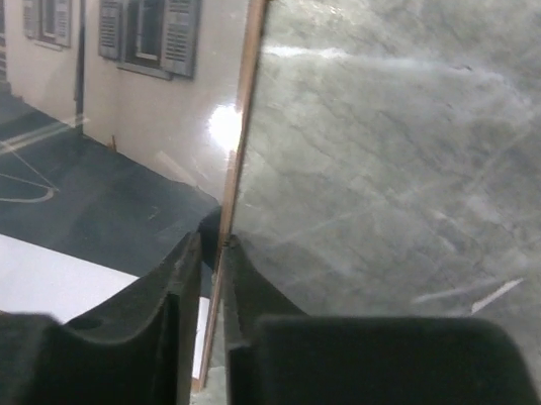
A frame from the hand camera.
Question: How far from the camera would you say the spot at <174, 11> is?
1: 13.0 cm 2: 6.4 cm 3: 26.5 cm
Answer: 1: 13.0 cm

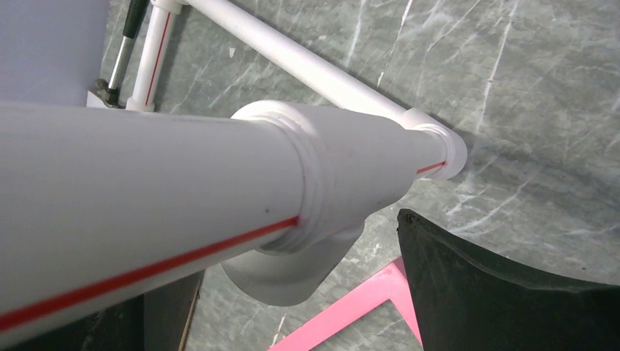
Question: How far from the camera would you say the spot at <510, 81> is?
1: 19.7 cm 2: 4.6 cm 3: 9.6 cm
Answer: 1: 19.7 cm

